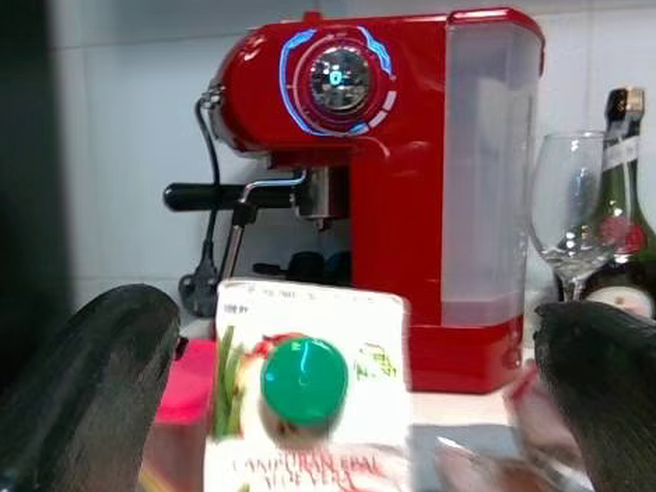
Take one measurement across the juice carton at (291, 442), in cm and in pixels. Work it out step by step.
Actual size ≈ 6.7 cm
Edge pixels: (206, 442), (407, 442)
Apparent size = 407 − 206 = 201 px
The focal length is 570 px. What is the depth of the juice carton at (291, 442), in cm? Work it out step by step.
Distance = focal length × actual size ÷ apparent size = 570 × 6.7 ÷ 201 = 19.0 cm
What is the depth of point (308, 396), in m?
0.181
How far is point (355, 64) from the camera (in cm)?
40.4
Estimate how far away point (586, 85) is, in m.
0.583
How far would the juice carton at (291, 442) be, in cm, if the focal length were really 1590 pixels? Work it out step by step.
Distance = focal length × actual size ÷ apparent size = 1590 × 6.7 ÷ 201 = 53.0 cm
